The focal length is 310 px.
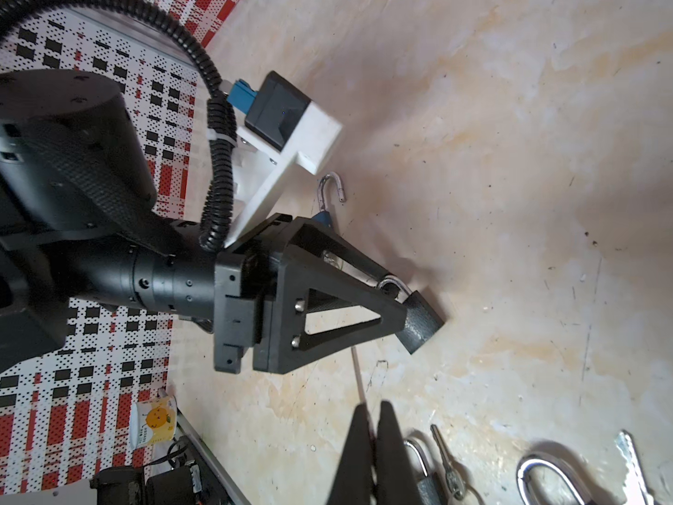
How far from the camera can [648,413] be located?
0.400 ft

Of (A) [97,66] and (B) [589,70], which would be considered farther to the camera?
(A) [97,66]

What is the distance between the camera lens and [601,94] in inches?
5.60

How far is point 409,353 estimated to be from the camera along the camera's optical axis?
209 millimetres

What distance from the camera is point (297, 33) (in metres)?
0.397

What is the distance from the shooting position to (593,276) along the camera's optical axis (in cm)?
14.0

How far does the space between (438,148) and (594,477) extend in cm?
19.3

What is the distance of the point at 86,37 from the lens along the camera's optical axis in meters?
0.686

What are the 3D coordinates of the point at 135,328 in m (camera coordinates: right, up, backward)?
(-0.433, -0.155, -0.735)

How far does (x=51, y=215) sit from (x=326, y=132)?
0.134 metres

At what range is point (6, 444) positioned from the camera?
2.042 feet

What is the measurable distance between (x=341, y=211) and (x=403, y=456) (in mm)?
239

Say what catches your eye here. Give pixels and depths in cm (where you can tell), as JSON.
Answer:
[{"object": "key", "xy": [359, 375]}, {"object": "table", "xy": [591, 168], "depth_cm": 14.4}, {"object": "padlock", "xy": [418, 322], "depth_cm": 19.8}]

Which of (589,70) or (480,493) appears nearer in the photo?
(589,70)

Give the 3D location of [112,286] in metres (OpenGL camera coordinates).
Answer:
(-0.126, -0.018, -0.192)

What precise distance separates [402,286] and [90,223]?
7.00 inches

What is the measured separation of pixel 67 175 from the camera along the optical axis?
0.143m

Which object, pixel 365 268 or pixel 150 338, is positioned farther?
pixel 150 338
